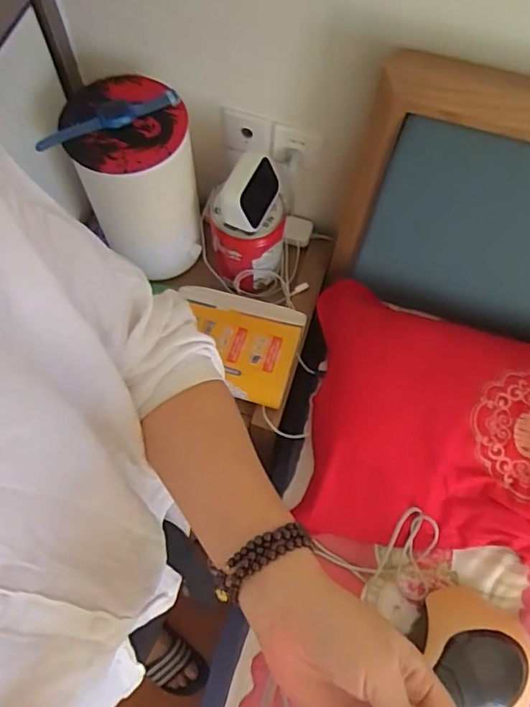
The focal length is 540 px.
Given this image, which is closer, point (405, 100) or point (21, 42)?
point (405, 100)

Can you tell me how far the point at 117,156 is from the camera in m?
0.77

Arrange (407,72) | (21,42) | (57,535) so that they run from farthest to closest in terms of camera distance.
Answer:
(21,42)
(407,72)
(57,535)

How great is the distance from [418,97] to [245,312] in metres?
0.47

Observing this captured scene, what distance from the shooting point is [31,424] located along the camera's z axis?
0.995 feet

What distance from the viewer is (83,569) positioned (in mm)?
343

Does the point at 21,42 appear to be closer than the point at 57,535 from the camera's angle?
No

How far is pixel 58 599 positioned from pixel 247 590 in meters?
0.12

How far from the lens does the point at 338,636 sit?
0.945ft

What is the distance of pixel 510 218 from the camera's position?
78.9cm

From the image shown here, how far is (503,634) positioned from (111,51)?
1043 mm

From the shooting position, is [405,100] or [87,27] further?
[87,27]

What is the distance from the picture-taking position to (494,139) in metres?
0.68

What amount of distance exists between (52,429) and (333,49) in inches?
25.62

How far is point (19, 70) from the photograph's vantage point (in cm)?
79.9

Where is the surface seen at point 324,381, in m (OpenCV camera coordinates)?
(0.104, 0.048, 0.943)

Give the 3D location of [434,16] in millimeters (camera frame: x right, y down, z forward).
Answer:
(195, -388, 621)

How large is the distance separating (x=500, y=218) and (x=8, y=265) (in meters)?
0.72

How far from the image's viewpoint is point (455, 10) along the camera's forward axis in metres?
0.60

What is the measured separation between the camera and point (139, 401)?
0.39 m

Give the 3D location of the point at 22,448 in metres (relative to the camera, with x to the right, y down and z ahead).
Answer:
(-0.135, 0.053, 0.300)

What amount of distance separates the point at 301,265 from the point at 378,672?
33.15 inches

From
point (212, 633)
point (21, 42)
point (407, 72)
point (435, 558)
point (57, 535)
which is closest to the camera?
point (57, 535)
